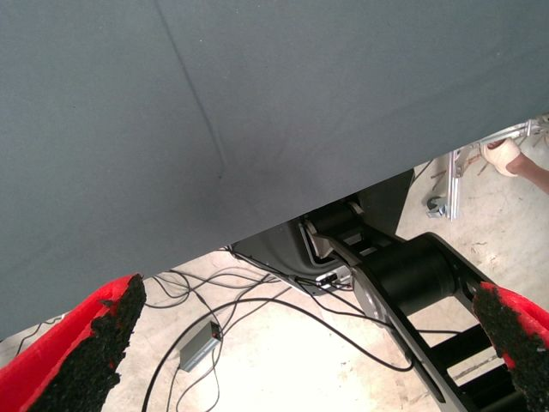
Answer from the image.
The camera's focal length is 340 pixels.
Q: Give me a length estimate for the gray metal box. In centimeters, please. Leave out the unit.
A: 24
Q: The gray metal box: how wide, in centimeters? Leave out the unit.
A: 9
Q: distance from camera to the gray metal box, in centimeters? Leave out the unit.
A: 144
